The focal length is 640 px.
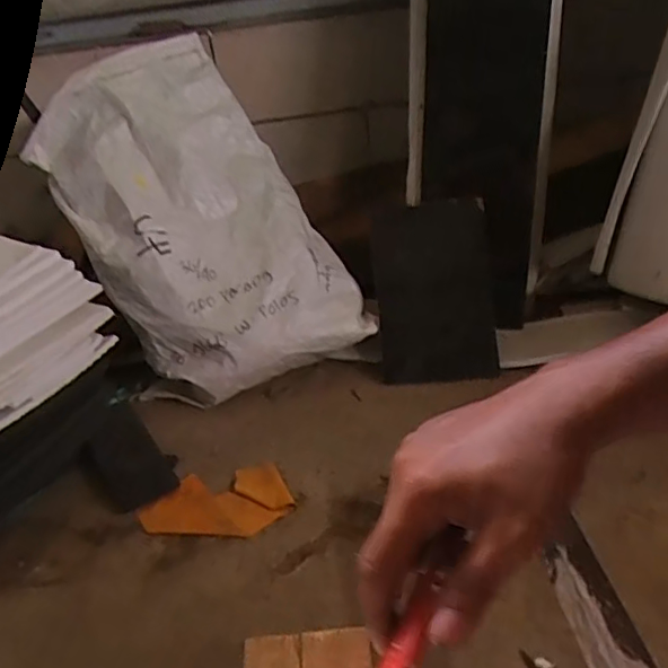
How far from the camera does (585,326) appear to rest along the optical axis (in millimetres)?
1187

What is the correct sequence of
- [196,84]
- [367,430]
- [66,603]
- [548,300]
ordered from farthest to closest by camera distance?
[548,300], [196,84], [367,430], [66,603]

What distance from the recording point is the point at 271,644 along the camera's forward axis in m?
0.65

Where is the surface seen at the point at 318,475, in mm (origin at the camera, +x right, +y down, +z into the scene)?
(-24, 223, 1002)

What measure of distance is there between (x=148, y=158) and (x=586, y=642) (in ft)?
3.25

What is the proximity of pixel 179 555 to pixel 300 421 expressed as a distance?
0.31 m

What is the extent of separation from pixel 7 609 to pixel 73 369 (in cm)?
34.4

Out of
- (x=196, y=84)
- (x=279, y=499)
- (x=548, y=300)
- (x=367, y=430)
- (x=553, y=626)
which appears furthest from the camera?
(x=548, y=300)

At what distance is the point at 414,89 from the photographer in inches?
45.07

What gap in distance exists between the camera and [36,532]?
938 millimetres

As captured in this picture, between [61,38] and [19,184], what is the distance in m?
0.43

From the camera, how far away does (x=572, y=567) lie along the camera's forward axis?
618 mm

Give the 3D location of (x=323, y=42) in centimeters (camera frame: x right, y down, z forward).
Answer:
(-2.1, -56.1, 122.5)

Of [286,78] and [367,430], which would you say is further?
[286,78]

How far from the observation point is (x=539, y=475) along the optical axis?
0.30 metres

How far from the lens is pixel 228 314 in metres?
1.11

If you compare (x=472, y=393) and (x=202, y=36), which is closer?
(x=472, y=393)

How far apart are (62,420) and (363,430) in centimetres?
48.3

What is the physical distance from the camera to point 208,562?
2.825 ft

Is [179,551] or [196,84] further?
[196,84]

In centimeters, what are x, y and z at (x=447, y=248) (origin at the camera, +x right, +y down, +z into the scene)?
(24.5, -18.4, 137.6)

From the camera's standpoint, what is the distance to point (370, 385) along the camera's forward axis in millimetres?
1186

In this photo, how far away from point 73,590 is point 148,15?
43.44 inches
